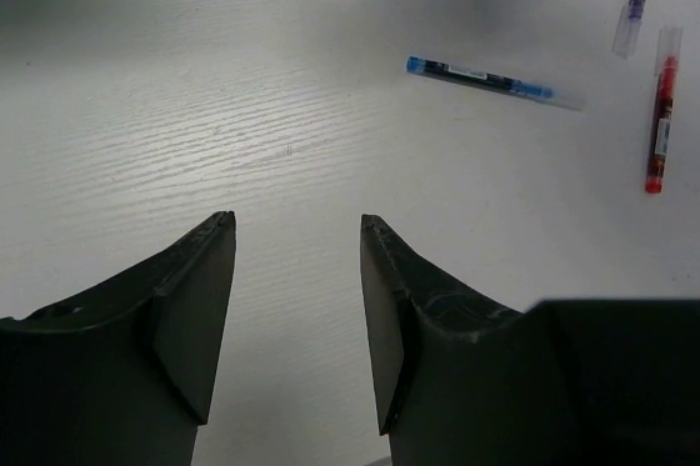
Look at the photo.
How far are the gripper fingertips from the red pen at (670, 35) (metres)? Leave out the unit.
0.413
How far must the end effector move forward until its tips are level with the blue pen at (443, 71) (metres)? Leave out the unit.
0.195
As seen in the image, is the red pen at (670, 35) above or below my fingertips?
above
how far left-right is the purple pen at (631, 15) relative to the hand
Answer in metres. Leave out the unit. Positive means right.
0.263
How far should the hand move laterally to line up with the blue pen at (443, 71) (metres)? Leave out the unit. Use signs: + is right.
0.097
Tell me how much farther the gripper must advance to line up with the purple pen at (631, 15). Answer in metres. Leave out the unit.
0.269
